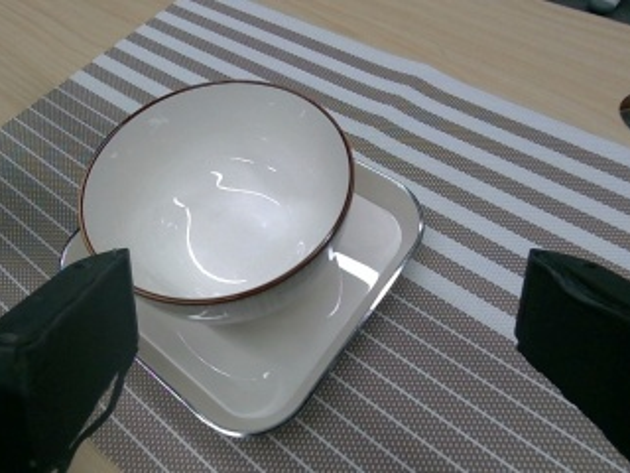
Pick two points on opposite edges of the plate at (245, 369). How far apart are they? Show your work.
True size ≈ 14.3 cm
Edge pixels: (167, 386), (421, 232)
Size in the image = sqrt((421 - 167)^2 + (386 - 232)^2) = 297 px
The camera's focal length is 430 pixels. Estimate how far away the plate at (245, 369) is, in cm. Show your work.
Depth = focal length * true size / size in the image = 430 * 14.3 / 297 = 20.7 cm
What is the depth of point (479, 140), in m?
0.27
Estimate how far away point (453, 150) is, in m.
0.26
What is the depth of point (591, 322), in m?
0.07
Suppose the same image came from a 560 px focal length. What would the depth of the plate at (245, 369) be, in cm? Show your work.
Depth = focal length * true size / size in the image = 560 * 14.3 / 297 = 27.0 cm
